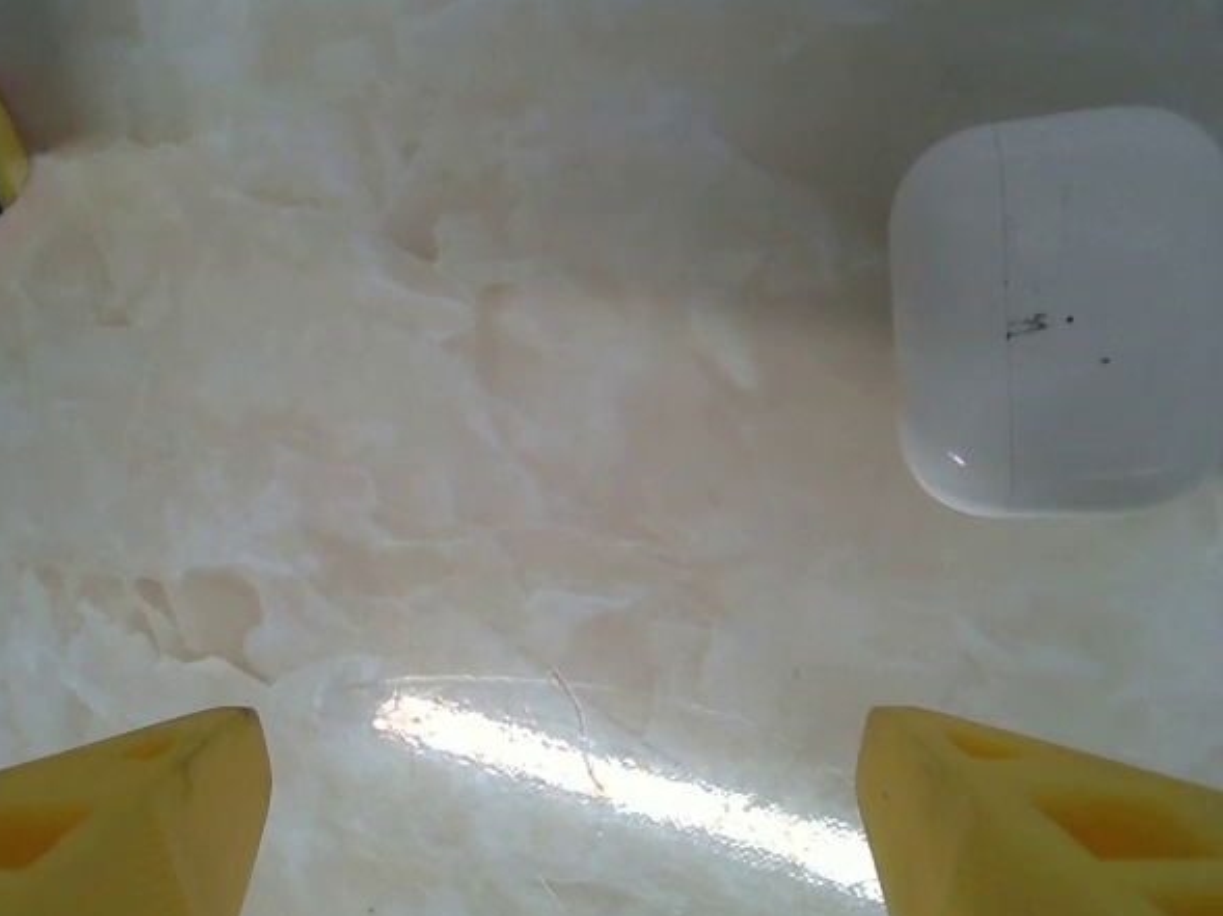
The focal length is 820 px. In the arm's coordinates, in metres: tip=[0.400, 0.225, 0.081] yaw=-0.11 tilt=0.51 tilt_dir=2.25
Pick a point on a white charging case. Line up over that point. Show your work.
White charging case: pixel (1060, 241)
Spot straight below the gripper: (695, 585)
Gap right in the image ≈ 0.056 m
Gap up in the image ≈ 0.060 m
Image right, in the arm's axes = (cos(yaw), sin(yaw)) = (cos(-0.11), sin(-0.11)) = (0.994, -0.110)
Image up, in the arm's axes = (-sin(yaw), cos(yaw)) = (0.110, 0.994)
Move = gap right × image right + gap up × image up = 0.056 × (0.994, -0.110) + 0.060 × (0.110, 0.994) = (0.062, 0.053) m
New position = tip + move = (0.400, 0.225) + (0.062, 0.053) = (0.462, 0.278) m
Distance to move = √(0.062² + 0.053²) = 0.082 m
Lined up already (within 0.02 m)? 0.082 ≥ 0.02, so no
